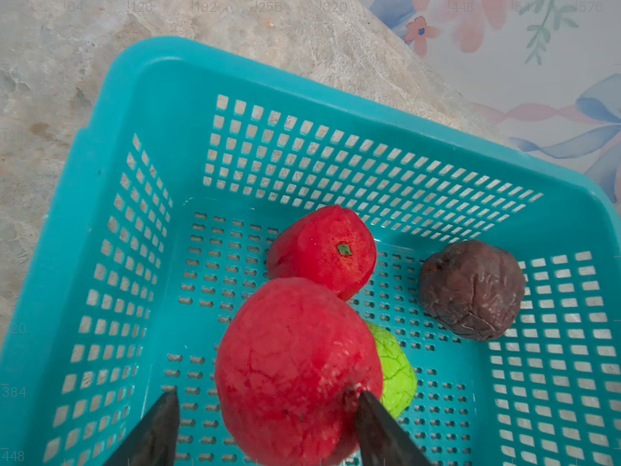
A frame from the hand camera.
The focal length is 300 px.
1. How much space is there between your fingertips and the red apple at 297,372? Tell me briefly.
Approximately 1.6 centimetres.
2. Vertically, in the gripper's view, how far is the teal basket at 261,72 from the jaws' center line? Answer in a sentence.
Shift 8.6 centimetres up to line up.
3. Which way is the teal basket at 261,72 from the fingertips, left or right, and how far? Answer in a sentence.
That's 0.4 centimetres left.
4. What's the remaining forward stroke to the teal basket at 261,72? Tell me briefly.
The teal basket at 261,72: 12.0 centimetres.
